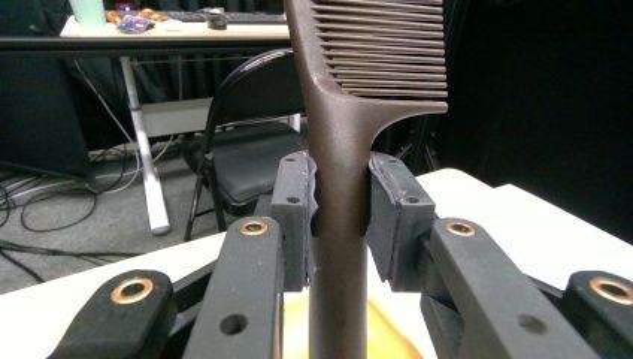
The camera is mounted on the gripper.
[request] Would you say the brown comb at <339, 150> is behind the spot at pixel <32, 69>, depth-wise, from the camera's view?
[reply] No
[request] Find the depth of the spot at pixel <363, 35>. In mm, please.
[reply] 103 mm
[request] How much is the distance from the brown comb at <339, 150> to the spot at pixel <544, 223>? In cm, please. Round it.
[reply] 43 cm
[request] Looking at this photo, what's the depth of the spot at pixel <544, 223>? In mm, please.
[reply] 411 mm
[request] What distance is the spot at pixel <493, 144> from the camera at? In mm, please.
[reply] 1222 mm
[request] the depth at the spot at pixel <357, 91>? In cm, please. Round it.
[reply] 10 cm
